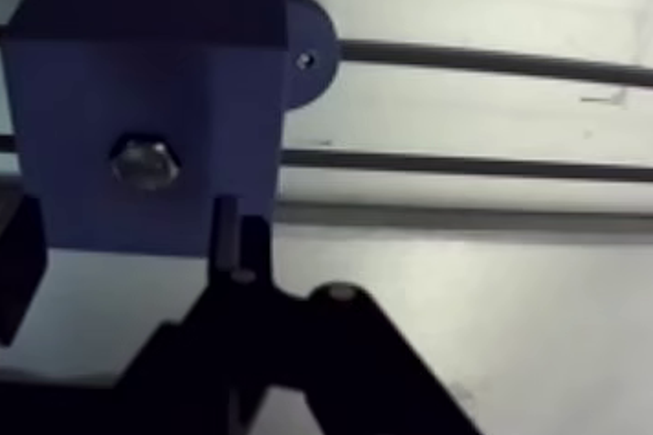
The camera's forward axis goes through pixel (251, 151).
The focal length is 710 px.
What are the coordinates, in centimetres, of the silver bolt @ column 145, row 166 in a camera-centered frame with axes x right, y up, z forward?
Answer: (-2.9, -0.4, 19.2)
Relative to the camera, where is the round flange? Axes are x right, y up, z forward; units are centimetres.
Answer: (2.1, 4.1, 23.6)
